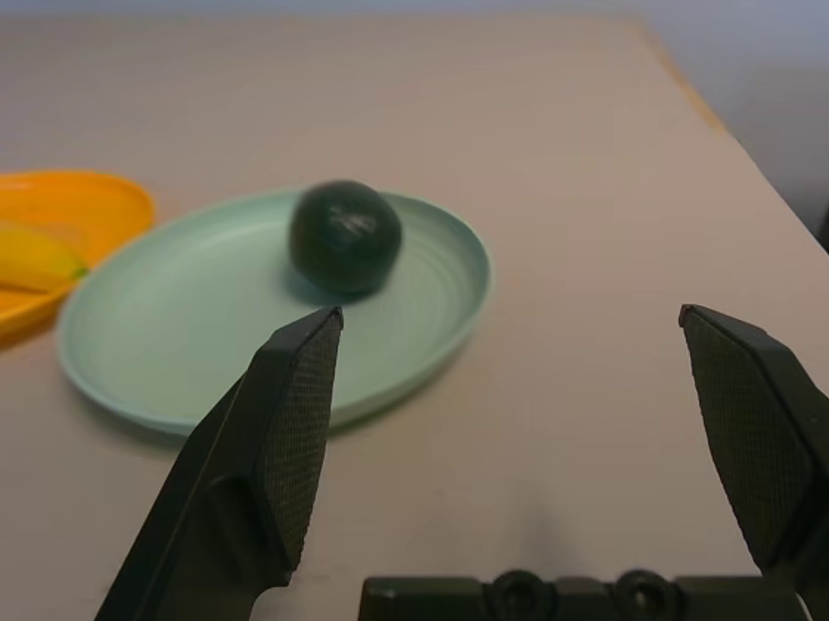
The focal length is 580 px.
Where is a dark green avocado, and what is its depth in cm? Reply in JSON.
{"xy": [345, 232], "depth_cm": 26.1}
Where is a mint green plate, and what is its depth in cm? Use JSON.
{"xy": [168, 320], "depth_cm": 28.0}
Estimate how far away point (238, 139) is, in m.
0.478
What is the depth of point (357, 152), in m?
0.454
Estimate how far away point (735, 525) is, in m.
0.201
